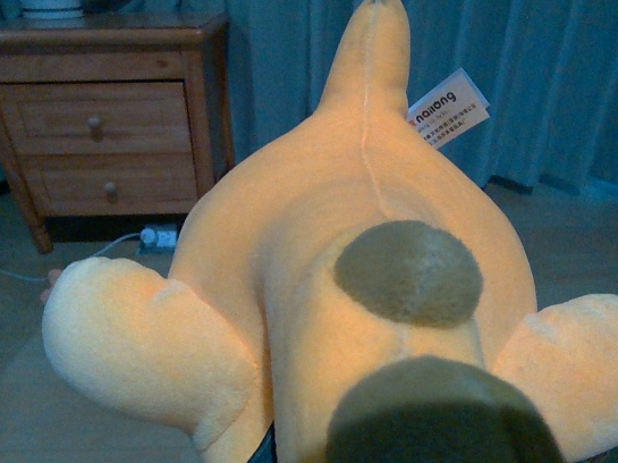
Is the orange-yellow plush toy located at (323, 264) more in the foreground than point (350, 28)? Yes
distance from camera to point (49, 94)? Approx. 93.9 centimeters
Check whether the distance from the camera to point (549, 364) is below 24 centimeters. Yes
